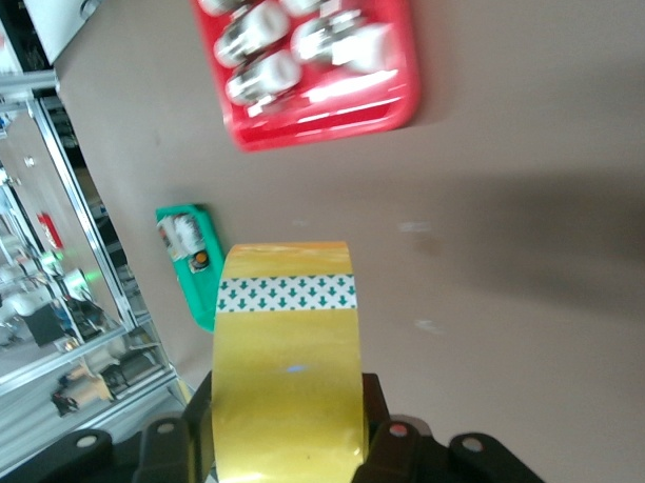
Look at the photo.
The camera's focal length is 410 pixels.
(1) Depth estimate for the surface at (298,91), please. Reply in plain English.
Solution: The surface at (298,91) has a depth from the camera of 50.8 cm.
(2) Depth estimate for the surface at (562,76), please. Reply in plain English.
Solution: The surface at (562,76) has a depth from the camera of 30.2 cm.
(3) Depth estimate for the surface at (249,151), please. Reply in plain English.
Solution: The surface at (249,151) has a depth from the camera of 60.3 cm.
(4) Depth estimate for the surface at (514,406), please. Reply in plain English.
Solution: The surface at (514,406) has a depth from the camera of 45.2 cm.
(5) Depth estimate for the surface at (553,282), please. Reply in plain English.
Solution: The surface at (553,282) has a depth from the camera of 36.6 cm.
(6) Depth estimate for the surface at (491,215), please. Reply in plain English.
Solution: The surface at (491,215) has a depth from the camera of 38.6 cm.
